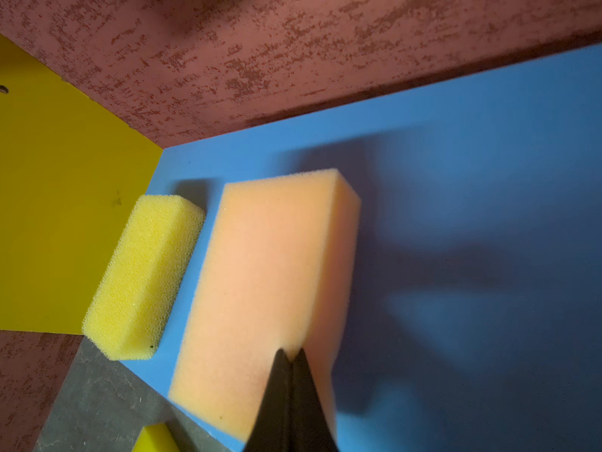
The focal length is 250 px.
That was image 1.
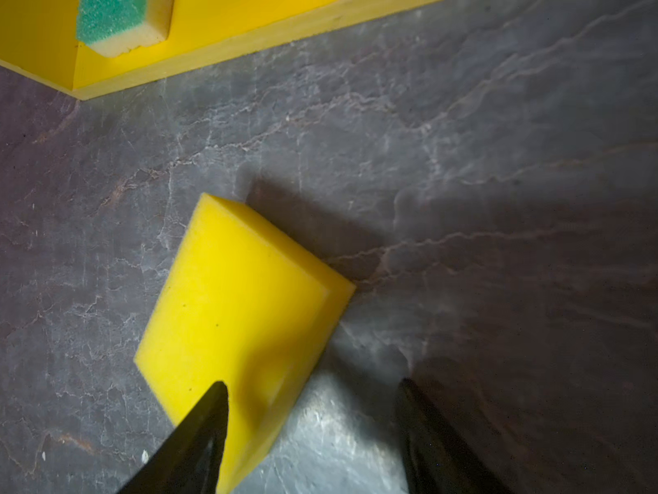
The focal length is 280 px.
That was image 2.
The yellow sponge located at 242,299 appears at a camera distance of 10.0 centimeters.
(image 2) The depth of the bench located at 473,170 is 9.5 centimeters.
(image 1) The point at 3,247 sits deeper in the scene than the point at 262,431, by 12.7 centimeters.
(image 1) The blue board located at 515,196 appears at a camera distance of 10.9 centimeters.
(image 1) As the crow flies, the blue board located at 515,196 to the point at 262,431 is 12.2 centimeters.
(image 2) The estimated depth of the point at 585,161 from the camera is 8.4 centimeters.
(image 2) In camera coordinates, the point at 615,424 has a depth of 7.8 centimeters.
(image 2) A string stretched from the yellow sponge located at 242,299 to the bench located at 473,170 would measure 9.0 centimeters.
